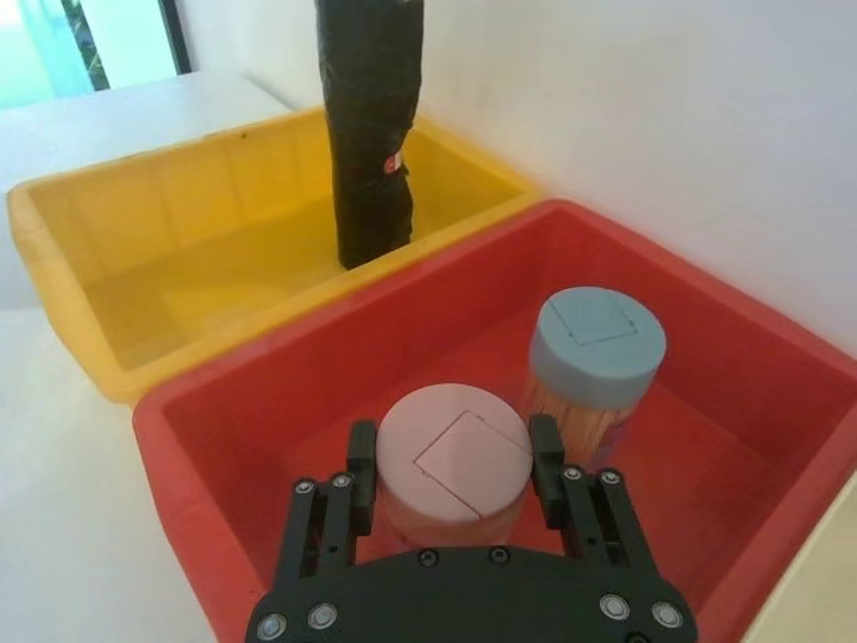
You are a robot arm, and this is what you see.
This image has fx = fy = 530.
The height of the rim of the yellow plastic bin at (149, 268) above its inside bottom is 6.9 cm.
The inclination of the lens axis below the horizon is 45 deg.
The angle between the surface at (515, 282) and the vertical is 2 deg.
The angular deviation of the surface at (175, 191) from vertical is 2 deg.
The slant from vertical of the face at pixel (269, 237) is 88 deg.
